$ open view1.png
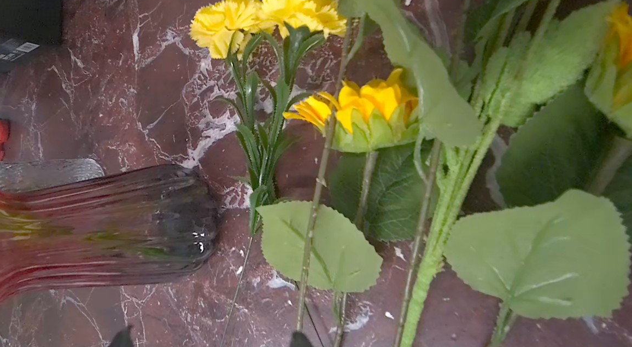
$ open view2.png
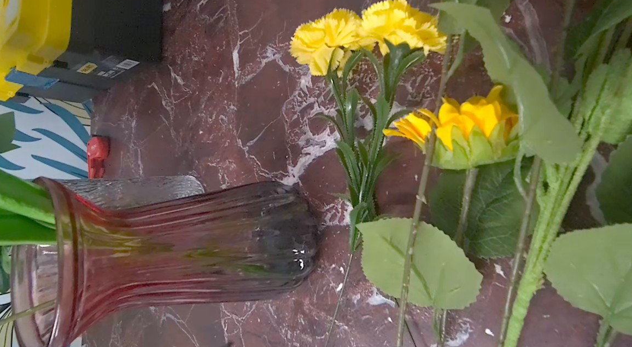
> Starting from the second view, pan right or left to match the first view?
Right.
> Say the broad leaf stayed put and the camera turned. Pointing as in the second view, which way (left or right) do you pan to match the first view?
Right.
